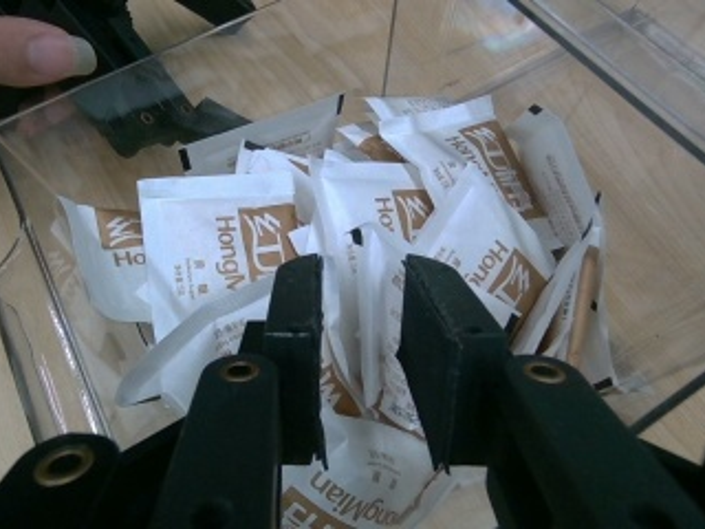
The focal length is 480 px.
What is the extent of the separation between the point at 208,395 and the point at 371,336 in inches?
2.79

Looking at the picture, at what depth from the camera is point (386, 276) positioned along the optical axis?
0.13 metres

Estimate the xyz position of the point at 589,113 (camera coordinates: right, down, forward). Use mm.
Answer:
(126, -80, 262)

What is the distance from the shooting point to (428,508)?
0.412 feet

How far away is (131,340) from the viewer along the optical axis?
132mm

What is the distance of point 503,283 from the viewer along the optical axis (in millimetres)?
157

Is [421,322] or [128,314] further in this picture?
[128,314]

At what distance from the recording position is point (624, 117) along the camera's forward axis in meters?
0.26

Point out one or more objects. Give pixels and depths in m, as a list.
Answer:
- sachets (426, 221): 0.162 m

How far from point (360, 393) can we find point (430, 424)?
0.05 meters

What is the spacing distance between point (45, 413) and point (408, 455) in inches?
3.48

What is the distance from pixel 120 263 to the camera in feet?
0.48

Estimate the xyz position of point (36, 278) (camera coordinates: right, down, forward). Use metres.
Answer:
(-0.073, 0.003, 0.105)

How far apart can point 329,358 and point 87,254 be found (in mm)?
79

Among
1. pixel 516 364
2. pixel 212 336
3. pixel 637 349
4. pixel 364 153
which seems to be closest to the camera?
pixel 516 364

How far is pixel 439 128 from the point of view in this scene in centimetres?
18.4

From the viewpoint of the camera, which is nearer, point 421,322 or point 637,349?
point 421,322

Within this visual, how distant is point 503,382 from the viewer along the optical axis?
0.232 ft
